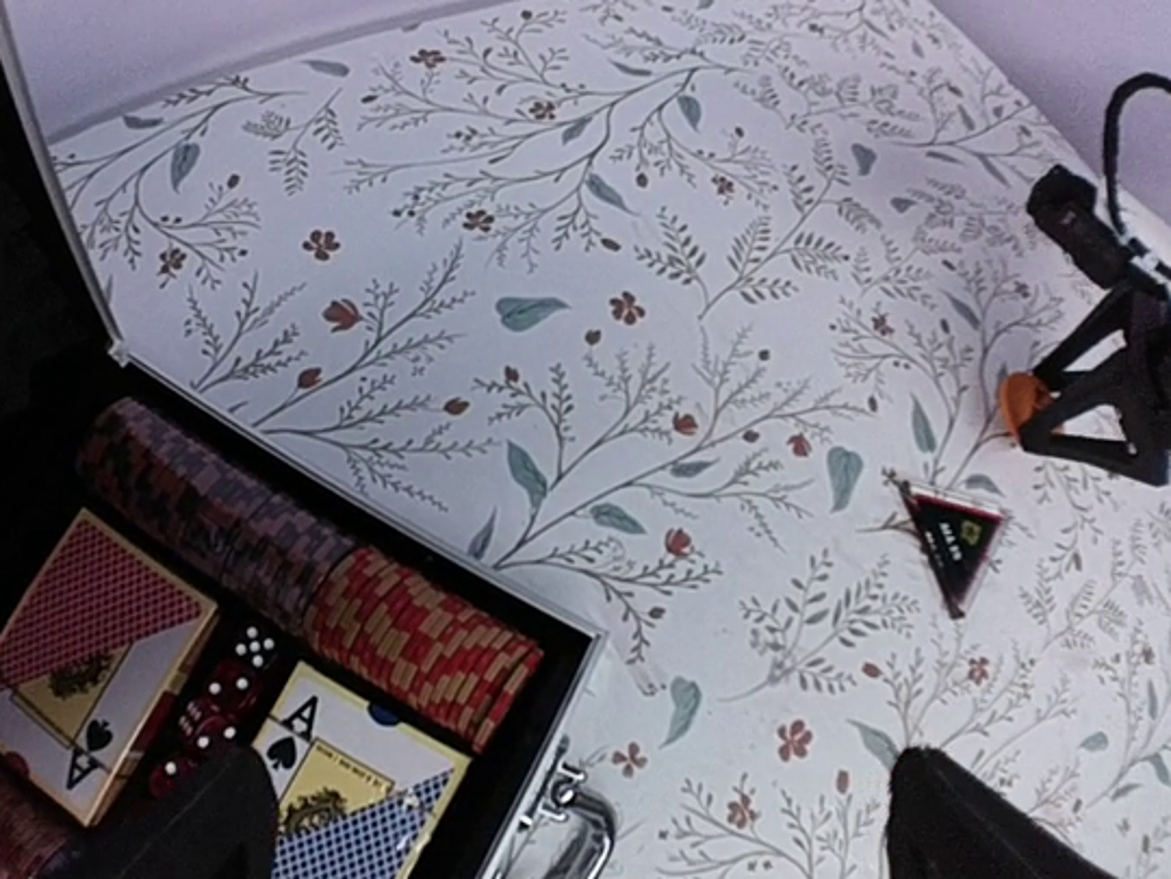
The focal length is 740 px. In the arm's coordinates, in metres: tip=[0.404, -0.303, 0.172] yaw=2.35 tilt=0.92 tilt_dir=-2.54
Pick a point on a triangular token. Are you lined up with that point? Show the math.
Triangular token: pixel (957, 530)
Going straight down, the gripper lands at: (486, 775)
Error right in the picture ~ 0.220 m
Error up in the picture ~ 0.099 m
Picture right, in the arm's axes = (cos(yaw), sin(yaw)) = (cos(2.35), sin(2.35)) = (-0.703, 0.711)
Picture up, in the arm's axes = (-sin(yaw), cos(yaw)) = (-0.711, -0.703)
Move = error right * picture right + error up * picture up = 0.220 * (-0.703, 0.711) + 0.099 * (-0.711, -0.703) = (-0.225, 0.087) m
Goal = tip + move = (0.404, -0.303) + (-0.225, 0.087) = (0.179, -0.216) m
Length of the move = sqrt((-0.225)**2 + 0.087**2) = 0.241 m
Lined up (within 0.02 m)? 0.241 >= 0.02, so no
